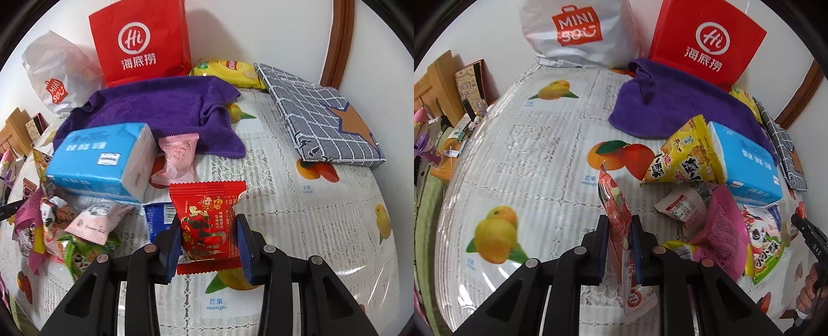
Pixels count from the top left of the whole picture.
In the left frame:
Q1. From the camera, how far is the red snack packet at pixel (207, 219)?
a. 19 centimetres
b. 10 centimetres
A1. b. 10 centimetres

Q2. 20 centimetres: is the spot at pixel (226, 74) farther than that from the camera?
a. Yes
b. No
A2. a. Yes

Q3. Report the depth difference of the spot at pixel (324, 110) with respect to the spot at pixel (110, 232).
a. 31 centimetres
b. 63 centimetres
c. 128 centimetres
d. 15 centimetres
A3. d. 15 centimetres

